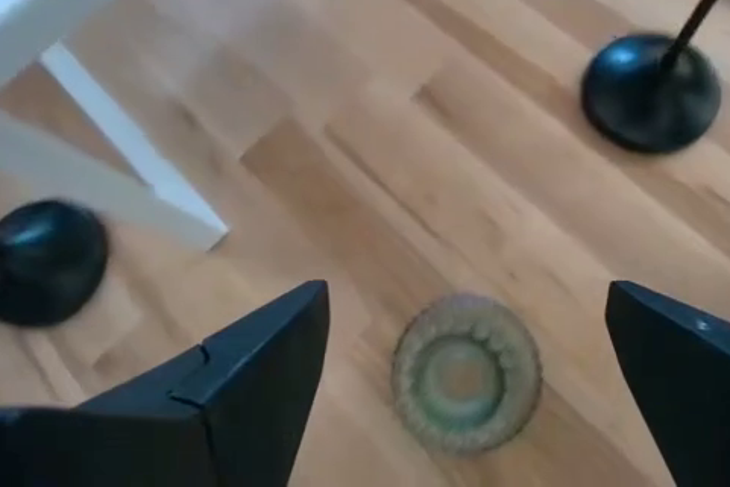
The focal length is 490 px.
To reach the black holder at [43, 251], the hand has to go left.
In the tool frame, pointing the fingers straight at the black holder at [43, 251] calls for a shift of 208 mm left and 49 mm down.
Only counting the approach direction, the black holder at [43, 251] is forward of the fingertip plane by 129 mm.
